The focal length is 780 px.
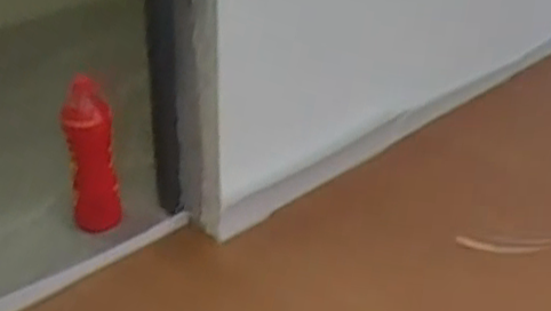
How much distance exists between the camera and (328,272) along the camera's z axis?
137.6 cm

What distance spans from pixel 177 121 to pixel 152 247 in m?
0.22

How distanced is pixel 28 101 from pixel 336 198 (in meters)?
0.60

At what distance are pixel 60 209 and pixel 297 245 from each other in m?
0.43

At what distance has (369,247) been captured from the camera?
4.804ft

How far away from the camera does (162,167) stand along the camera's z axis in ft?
4.66

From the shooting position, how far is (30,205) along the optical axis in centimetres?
141.7

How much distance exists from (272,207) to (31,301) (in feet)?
1.47

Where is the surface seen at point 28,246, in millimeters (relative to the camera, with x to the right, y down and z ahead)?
(-440, 163, 1418)

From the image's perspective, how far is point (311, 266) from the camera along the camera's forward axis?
138.3 centimetres

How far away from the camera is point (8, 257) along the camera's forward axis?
141.2 centimetres

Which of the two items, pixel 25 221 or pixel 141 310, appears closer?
pixel 141 310

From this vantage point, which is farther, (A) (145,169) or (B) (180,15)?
(A) (145,169)

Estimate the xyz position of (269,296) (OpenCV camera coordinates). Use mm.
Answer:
(-11, 241, 1327)

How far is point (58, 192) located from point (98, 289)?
224mm

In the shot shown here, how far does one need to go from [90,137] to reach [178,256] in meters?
0.26

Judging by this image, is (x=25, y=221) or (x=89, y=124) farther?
(x=25, y=221)

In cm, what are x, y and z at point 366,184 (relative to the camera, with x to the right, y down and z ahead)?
(18.0, 5.8, 152.7)

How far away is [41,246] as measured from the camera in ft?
4.66

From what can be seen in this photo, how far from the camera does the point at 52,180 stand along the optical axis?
1.41 m

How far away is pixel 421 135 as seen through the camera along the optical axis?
154.0 cm
